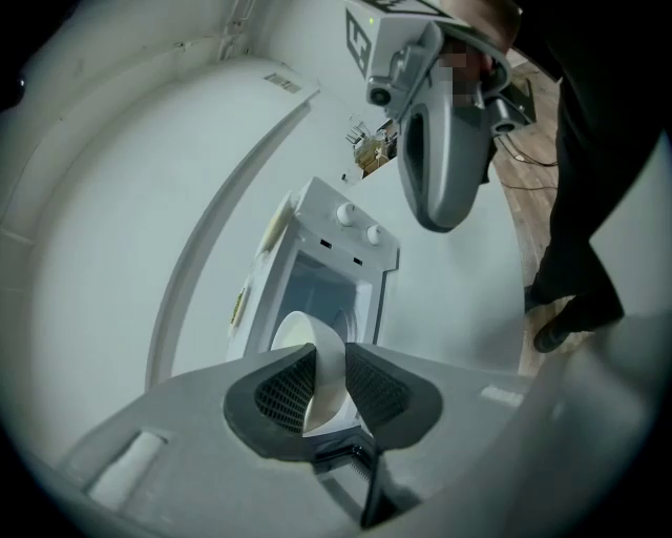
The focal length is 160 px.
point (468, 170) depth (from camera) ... 6 cm
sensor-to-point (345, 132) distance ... 224 cm
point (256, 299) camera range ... 21 cm
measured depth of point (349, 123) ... 237 cm
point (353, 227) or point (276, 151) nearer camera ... Point (353, 227)
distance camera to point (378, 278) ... 34 cm
